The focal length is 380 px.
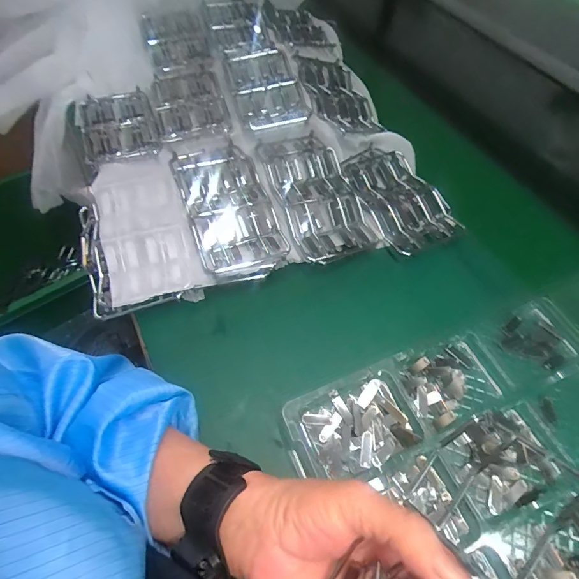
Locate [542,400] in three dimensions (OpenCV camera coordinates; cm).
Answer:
(22.8, 10.0, 34.2)

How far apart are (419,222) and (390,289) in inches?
3.37

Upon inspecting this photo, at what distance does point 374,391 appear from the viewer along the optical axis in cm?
33.7

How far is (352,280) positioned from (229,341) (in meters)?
0.153

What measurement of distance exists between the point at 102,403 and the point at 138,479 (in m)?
0.059

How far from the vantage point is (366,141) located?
52.6 cm

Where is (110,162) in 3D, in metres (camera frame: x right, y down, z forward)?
(-0.229, -0.162, 0.486)

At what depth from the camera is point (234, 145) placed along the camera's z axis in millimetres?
494

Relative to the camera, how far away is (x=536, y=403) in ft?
1.115

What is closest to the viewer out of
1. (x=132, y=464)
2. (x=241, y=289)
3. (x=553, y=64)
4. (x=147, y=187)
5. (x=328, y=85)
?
(x=132, y=464)

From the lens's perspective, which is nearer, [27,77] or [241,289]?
[241,289]

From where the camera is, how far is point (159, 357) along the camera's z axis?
377 millimetres

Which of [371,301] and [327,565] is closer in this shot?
[327,565]

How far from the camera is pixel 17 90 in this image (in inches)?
32.81

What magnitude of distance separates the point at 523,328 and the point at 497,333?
2.8cm

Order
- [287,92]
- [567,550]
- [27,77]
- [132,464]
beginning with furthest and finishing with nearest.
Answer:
[27,77] > [287,92] > [567,550] > [132,464]

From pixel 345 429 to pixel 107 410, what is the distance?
0.187 m

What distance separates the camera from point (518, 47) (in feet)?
5.130

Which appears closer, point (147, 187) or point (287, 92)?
point (147, 187)

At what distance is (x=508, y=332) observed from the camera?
376mm

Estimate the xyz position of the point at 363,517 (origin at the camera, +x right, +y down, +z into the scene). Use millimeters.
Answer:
(36, 111, 184)

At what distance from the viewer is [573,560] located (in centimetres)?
27.9

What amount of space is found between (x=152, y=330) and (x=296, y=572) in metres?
0.249
